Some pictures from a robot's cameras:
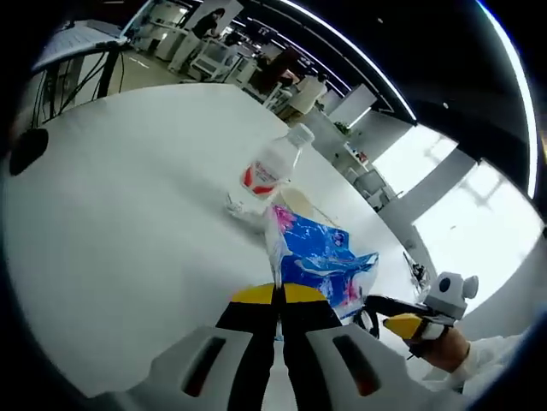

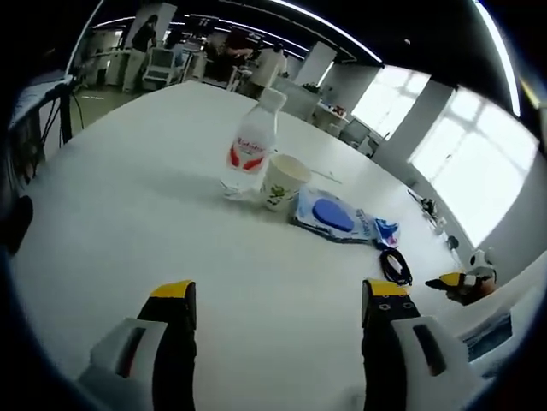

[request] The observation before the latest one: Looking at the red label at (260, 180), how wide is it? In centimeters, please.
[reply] approx. 4.7 centimetres
